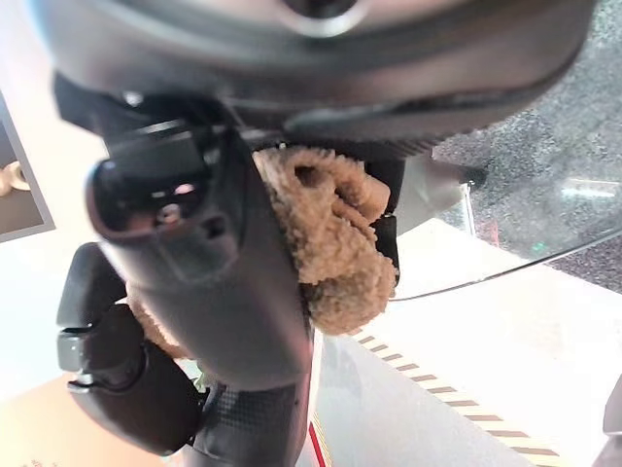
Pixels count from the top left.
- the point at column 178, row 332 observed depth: 68mm
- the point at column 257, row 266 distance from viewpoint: 71mm
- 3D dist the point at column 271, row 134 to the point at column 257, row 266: 31mm
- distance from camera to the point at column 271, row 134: 66mm
